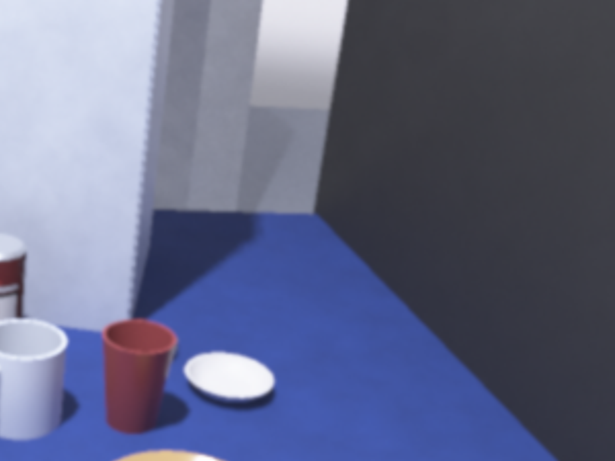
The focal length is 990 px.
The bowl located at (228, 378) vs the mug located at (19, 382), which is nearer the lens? The mug
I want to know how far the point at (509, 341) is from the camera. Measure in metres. 1.075 m
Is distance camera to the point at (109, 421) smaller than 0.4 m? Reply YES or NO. NO
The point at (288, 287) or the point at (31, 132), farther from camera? The point at (288, 287)
